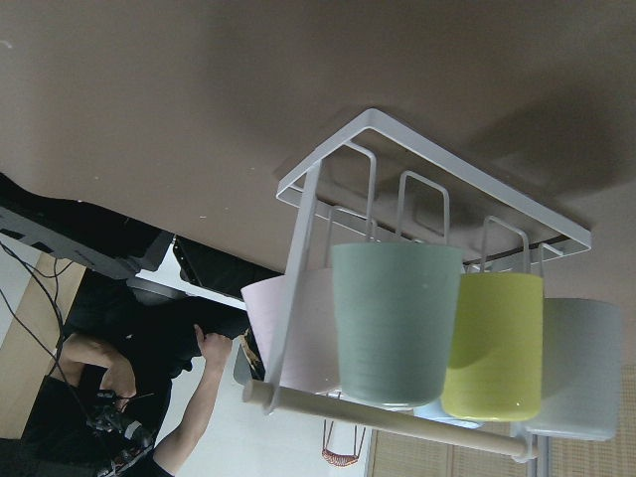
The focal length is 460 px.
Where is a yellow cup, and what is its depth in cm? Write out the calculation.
Location: (493, 375)
Edge pixels: (490, 420), (493, 273)
Size in the image = sqrt((493 - 490)**2 + (420 - 273)**2) = 147 px
Physical size ~ 8.3 cm
Distance = focal length * physical size / size in the image = 460 * 8.3 / 147 = 26.0 cm
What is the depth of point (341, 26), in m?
0.228
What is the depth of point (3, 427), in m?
0.857
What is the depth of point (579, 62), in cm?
22.4
